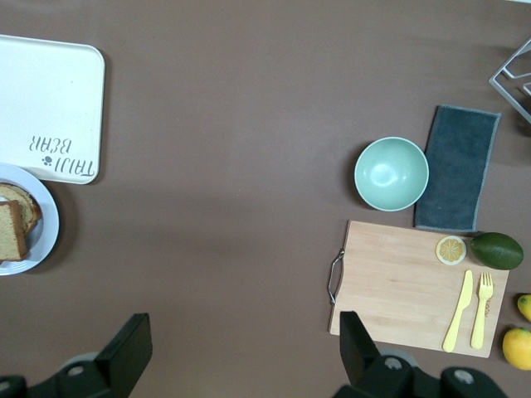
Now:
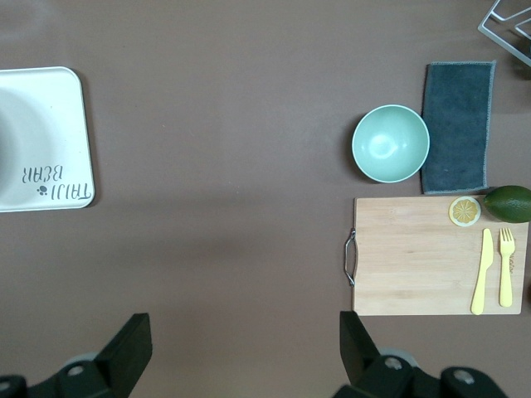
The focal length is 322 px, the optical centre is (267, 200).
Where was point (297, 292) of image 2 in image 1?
[278, 301]
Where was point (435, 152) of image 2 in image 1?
[431, 189]
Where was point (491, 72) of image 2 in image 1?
[495, 123]
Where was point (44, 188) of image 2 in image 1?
[49, 159]
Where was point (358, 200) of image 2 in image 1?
[352, 222]
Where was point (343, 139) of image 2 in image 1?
[347, 162]
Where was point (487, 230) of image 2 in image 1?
[469, 271]
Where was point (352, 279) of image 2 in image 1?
[333, 297]
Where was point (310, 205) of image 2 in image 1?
[305, 219]
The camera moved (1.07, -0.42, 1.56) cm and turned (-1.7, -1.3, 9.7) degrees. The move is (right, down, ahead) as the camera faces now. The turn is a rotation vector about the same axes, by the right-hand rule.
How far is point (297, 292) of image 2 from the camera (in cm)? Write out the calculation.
Same point in image 1: (278, 301)
Lens distortion: small
Corrected for the turn = (278, 301) rotated by (1.7, 1.3, -9.7) degrees = (301, 287)
Shift in y = 287 - 292 = -5 px, too small to triangulate
Estimated depth ~ 64.4 cm
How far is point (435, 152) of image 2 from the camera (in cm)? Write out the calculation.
Same point in image 1: (431, 189)
Lens distortion: small
Corrected for the turn = (431, 189) rotated by (1.7, 1.3, -9.7) degrees = (436, 151)
Shift in x = 436 - 435 = 1 px, too small to triangulate
Estimated depth ~ 59.7 cm
